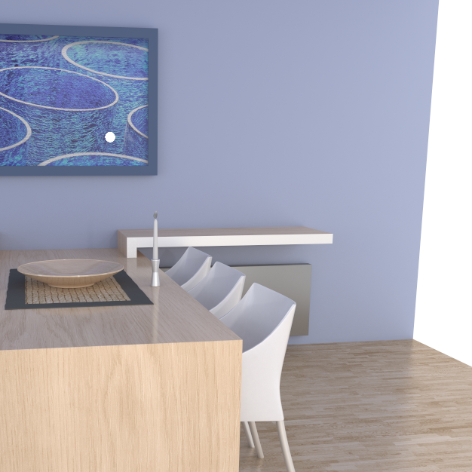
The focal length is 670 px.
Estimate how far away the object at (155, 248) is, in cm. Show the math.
Opposite edges: (155, 212), (155, 286)
True span ~ 34.4 cm
Span in pixels = 286 - 212 = 74 px
Depth = focal length * true span / span in pixels = 670 * 34.4 / 74 = 311.5 cm
